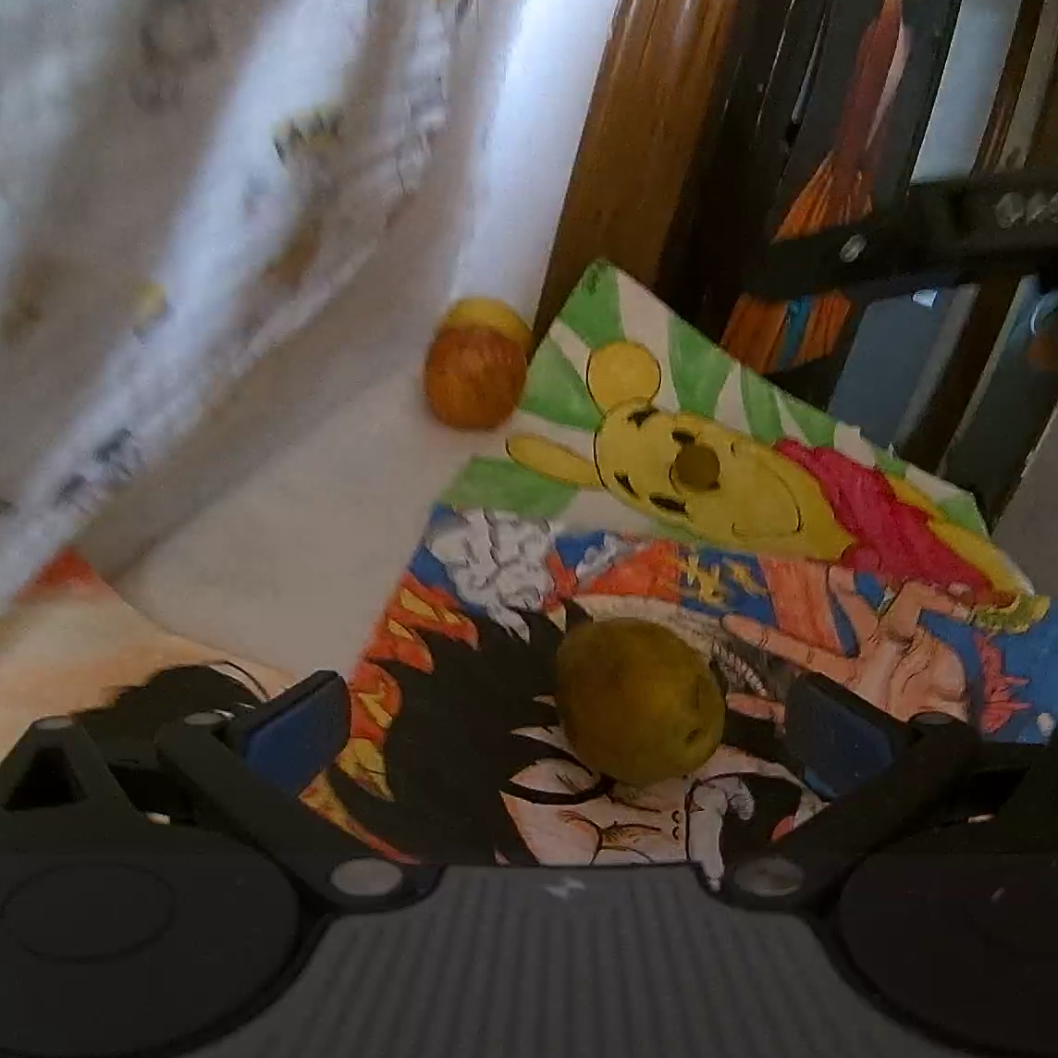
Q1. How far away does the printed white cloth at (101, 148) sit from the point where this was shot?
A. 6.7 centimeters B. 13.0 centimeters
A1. B

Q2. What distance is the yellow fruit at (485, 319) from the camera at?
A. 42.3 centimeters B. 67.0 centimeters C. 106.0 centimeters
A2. A

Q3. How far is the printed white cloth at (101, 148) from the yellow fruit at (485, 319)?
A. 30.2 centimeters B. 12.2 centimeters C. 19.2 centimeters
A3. A

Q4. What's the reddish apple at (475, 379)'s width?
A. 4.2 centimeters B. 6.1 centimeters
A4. B

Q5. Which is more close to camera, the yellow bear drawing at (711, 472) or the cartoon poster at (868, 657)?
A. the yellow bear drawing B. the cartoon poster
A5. B

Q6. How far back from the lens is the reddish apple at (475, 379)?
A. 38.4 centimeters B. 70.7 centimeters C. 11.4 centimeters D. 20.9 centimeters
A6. A

